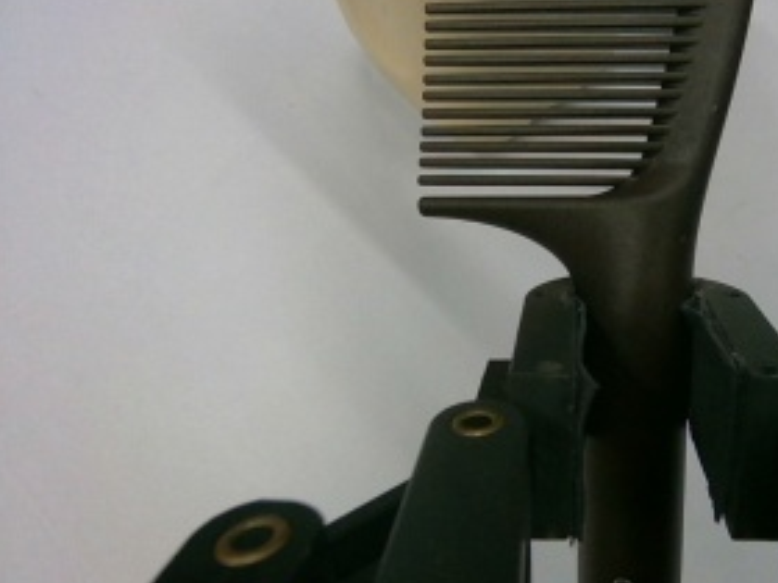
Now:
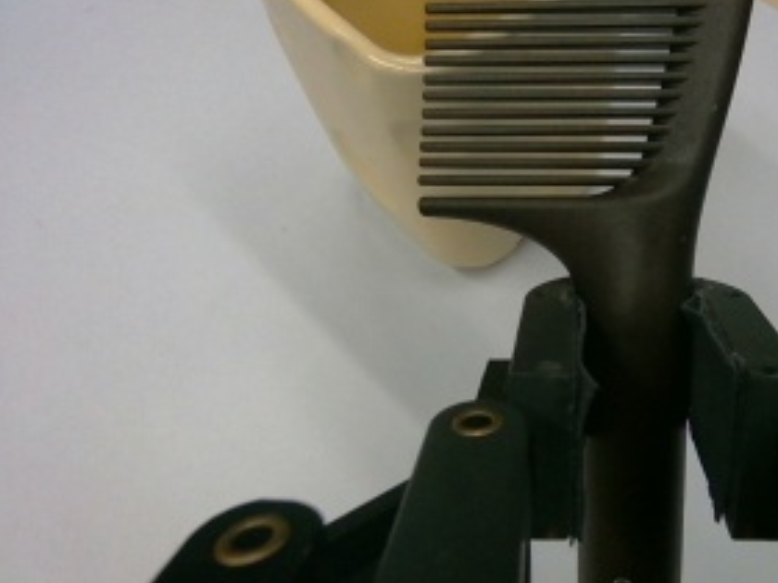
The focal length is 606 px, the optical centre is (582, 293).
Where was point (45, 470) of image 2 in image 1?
[54, 329]
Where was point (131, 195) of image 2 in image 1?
[131, 63]
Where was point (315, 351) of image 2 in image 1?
[325, 222]
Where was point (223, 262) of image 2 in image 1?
[229, 133]
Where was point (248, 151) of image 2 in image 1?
[252, 23]
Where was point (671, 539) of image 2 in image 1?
on the gripper
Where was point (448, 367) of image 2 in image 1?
[460, 242]
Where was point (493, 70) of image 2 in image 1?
moved
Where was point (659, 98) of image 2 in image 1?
moved
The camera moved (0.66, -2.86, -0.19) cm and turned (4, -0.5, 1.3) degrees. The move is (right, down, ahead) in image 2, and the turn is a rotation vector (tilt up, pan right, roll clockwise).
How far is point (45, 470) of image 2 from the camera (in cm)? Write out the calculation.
Match in image 1: (54, 329)
Lens distortion: small
With the camera's turn undone = (54, 329) rotated by (-4, 0.5, -1.3) degrees = (61, 383)
Disparity in y = 383 − 470 = -87 px
Pixels from centre = 383 − 293 = 90 px
Depth = (focal length × move down − pixels from centre × move ahead) / disparity = (606 × (-2.86) − 90 × (-0.19)) / (-87) = (-1733.16 − (-17.1)) / (-87) = -1716.06 / (-87) = 19.7 cm
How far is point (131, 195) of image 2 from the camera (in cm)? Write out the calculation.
Match in image 1: (131, 63)
Lens distortion: small
With the camera's turn undone = (131, 63) rotated by (-4, 0.5, -1.3) degrees = (145, 121)
Disparity in y = 121 − 195 = -74 px
Pixels from centre = 121 − 293 = -172 px
Depth = (focal length × move down − pixels from centre × move ahead) / disparity = (606 × (-2.86) − (-172) × (-0.19)) / (-74) = (-1733.16 − 32.68) / (-74) = -1765.84 / (-74) = 23.9 cm
